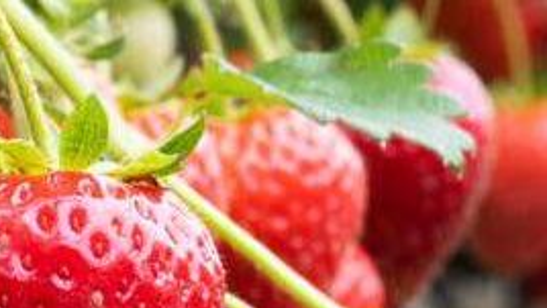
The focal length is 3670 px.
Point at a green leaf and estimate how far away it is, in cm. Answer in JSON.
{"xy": [352, 94], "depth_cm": 47.0}
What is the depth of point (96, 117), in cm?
42.2
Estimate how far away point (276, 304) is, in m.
0.520
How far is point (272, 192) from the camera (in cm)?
52.1
